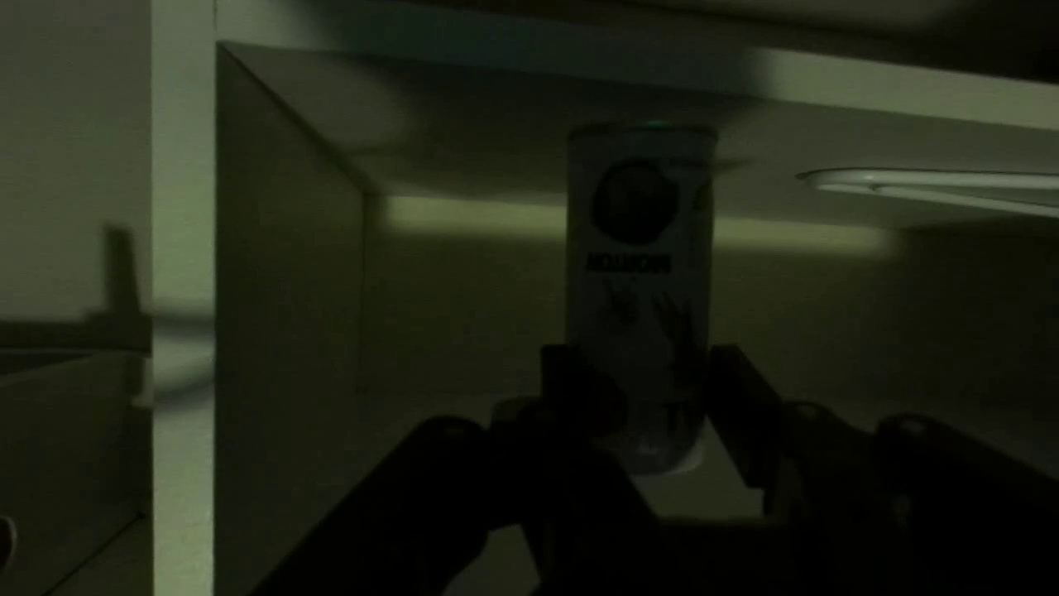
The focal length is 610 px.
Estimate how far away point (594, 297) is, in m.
0.160
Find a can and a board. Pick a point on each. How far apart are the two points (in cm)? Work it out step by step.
Can: at (642, 239), depth ~ 15.4 cm
Board: at (869, 83), depth ~ 16.2 cm
Difference across the image ~ 7.5 cm
Depth difference = 16.2 - 15.4 = 0.8 cm
Total distance = sqrt(difference across the image**2 + depth difference**2) = sqrt(7.5**2 + 0.8**2) = 7.5 cm
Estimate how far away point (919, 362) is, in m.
0.612
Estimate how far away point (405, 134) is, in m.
0.234
